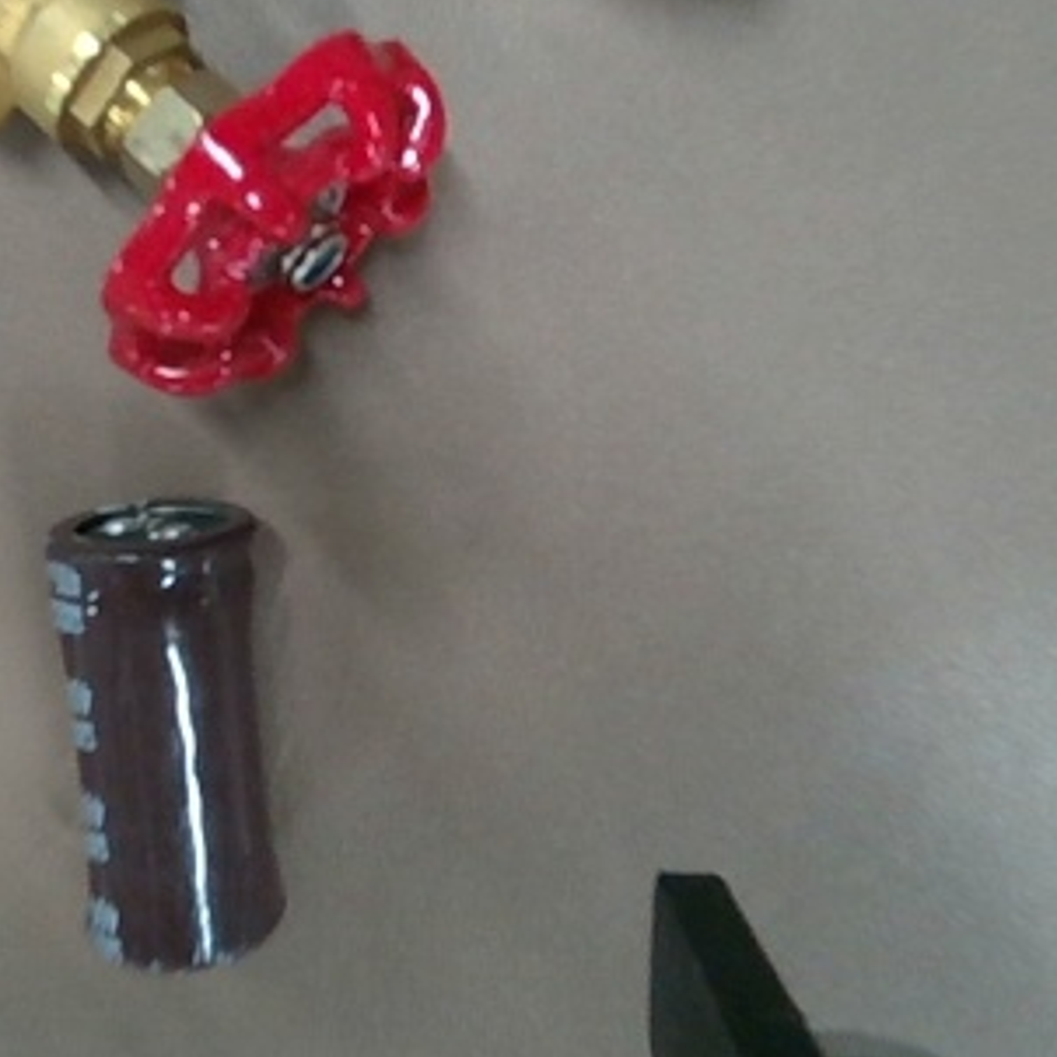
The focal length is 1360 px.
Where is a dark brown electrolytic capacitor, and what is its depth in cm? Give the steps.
Location: (162, 740)
Edge pixels: (152, 502), (179, 971)
Span in the image = sqrt((179 - 152)^2 + (971 - 502)^2) = 470 px
Actual span ≈ 6.5 cm
Distance = focal length * actual span / span in the image = 1360 * 6.5 / 470 = 18.8 cm
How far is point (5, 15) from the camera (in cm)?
17.0
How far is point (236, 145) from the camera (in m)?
0.148
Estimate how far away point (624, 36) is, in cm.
18.6
